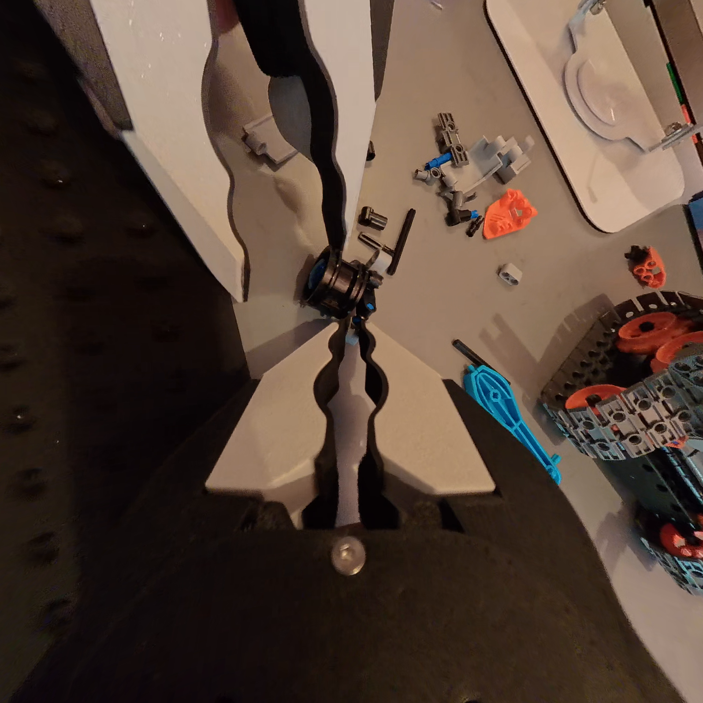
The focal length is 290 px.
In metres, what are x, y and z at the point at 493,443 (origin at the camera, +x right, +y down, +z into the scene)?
(0.035, 0.023, 0.074)

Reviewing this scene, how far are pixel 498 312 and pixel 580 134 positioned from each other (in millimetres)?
191

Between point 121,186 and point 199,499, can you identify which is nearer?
point 199,499

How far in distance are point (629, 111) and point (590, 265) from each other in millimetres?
166

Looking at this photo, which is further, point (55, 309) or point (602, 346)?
point (602, 346)

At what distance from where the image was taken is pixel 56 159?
4.43 inches

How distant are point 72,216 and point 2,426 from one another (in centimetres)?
7.8

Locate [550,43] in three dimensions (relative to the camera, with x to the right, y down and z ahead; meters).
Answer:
(0.172, -0.266, 0.254)

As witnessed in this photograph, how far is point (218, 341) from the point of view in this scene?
12.3 cm

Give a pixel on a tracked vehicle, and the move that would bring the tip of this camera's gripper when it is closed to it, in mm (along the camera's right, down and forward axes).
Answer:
(646,399), offset (152, 40, 0)

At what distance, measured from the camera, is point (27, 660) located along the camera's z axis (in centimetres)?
9.1

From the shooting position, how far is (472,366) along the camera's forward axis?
17.9cm

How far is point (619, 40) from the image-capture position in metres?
0.289

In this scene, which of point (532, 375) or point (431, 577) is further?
point (532, 375)

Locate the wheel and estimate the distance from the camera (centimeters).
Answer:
(334,285), 13.3 centimeters

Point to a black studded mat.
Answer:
[76, 266]

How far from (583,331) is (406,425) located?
21.7cm

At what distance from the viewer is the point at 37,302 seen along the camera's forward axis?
10.4 centimetres

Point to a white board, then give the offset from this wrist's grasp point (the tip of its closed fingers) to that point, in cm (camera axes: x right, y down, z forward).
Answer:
(589,152), offset (20.1, -15.4, 9.7)

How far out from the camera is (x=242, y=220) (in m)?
0.152

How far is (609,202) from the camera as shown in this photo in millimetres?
249
